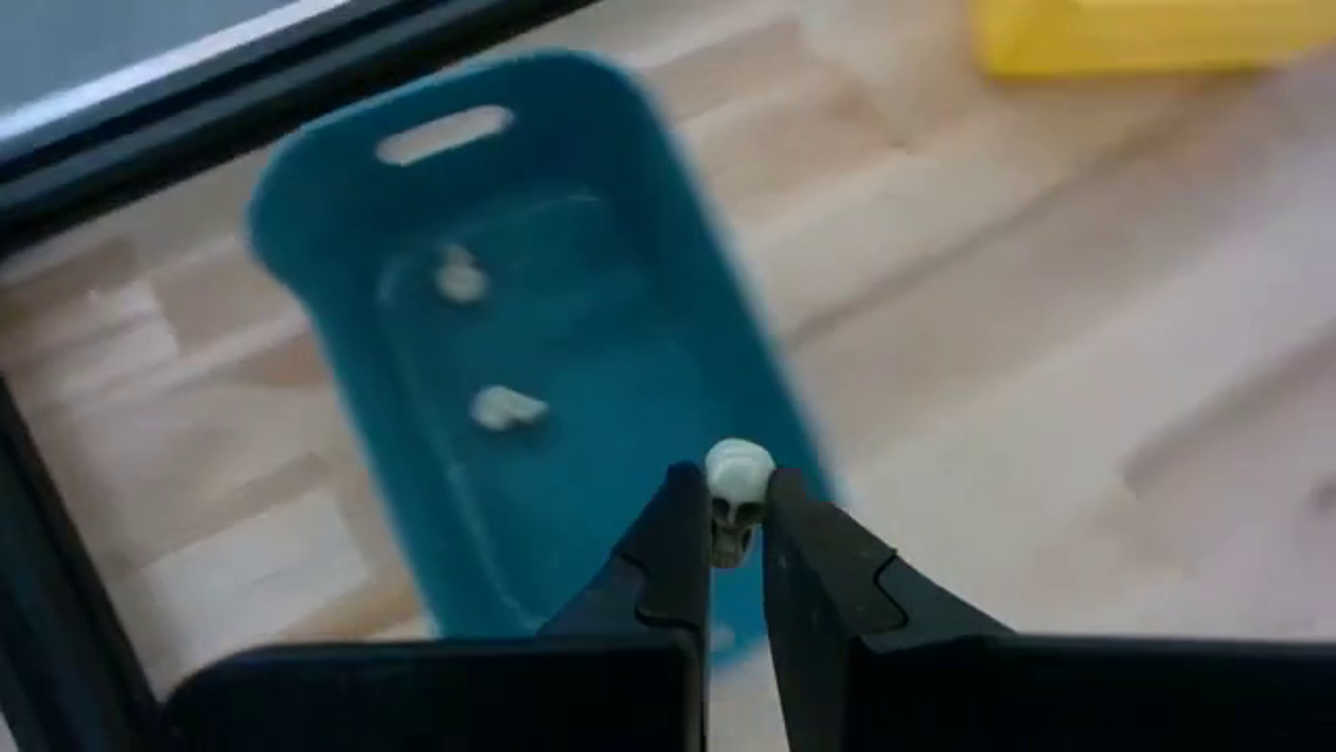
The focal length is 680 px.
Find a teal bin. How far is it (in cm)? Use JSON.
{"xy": [610, 324], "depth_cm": 21.6}
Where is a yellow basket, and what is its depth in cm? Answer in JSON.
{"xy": [1040, 38], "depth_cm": 21.5}
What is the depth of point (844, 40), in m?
0.242
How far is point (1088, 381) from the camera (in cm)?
23.5
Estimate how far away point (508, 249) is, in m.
0.215
